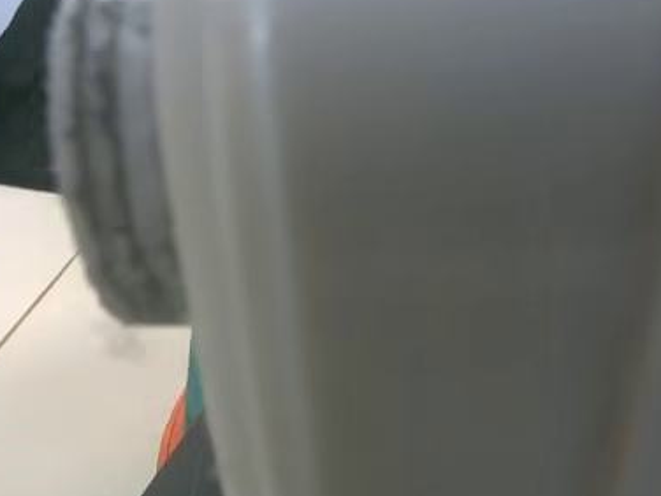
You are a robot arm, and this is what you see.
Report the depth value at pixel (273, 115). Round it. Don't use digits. Five centimetres.
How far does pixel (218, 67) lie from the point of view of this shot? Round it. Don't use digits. Five centimetres.
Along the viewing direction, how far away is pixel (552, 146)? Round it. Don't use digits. Five centimetres.
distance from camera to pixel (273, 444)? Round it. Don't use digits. Five centimetres.
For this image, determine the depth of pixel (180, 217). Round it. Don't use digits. Five centimetres.
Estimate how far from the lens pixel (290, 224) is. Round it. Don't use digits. Five centimetres.
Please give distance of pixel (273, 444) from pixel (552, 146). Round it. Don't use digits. Three centimetres.
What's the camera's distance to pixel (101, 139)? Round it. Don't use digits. Five centimetres.
